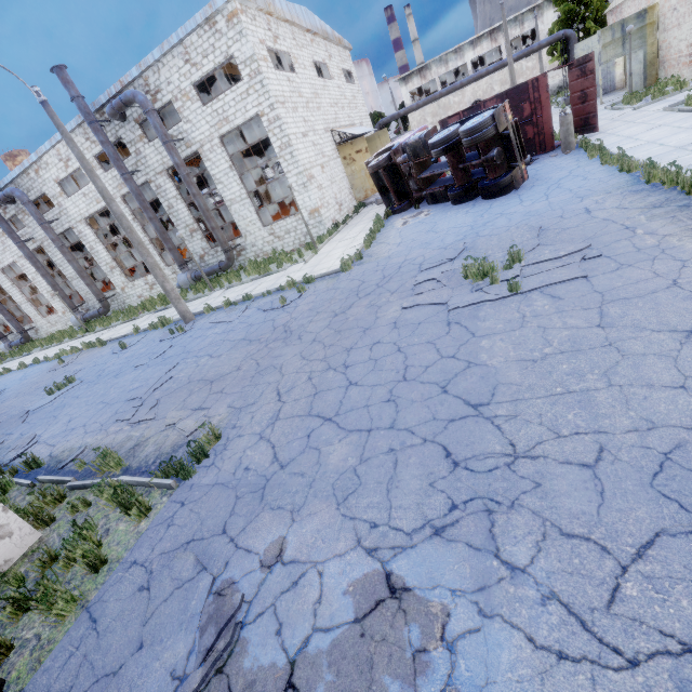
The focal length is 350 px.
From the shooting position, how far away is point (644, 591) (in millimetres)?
2373

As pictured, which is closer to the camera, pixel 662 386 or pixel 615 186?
pixel 662 386

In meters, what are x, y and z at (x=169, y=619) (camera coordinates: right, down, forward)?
(-1.81, 2.79, 3.54)

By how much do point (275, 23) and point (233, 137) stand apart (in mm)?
19705

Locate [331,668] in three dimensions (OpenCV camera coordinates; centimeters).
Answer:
(-11, 251, 269)

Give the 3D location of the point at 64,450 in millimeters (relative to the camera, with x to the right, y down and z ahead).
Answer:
(-6735, 2495, 8273)

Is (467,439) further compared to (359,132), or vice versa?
(359,132)

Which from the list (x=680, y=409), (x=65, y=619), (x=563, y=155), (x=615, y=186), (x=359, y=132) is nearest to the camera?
(x=680, y=409)

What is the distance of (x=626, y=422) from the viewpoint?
3.46 metres

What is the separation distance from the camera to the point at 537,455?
3525mm

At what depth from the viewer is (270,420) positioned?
19.7 ft

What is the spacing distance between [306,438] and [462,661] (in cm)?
322

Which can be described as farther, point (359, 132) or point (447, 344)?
point (359, 132)

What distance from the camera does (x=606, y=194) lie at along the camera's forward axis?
8914 mm

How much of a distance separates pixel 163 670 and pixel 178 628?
32 centimetres

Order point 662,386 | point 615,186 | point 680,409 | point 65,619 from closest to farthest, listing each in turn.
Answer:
point 680,409
point 662,386
point 65,619
point 615,186

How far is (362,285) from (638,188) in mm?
7147

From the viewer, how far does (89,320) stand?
29.4m

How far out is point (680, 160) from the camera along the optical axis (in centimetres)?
888

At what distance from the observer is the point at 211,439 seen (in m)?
5.97

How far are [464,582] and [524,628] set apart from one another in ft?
1.61

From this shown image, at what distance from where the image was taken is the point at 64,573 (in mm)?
4758

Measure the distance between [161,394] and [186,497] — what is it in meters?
4.81
